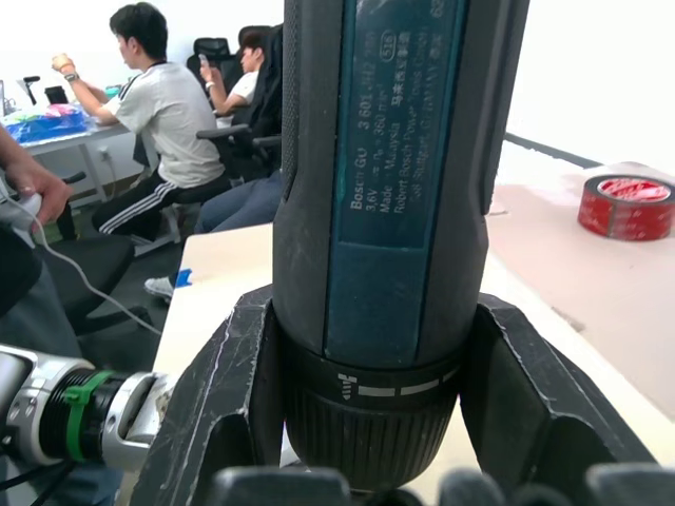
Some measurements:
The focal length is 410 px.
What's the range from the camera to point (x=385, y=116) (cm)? Point (x=385, y=116) sits about 5.7 centimetres away.
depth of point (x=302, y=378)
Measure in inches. Somewhere near 2.9 inches.
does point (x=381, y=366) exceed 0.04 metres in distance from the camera yes
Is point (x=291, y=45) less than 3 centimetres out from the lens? no
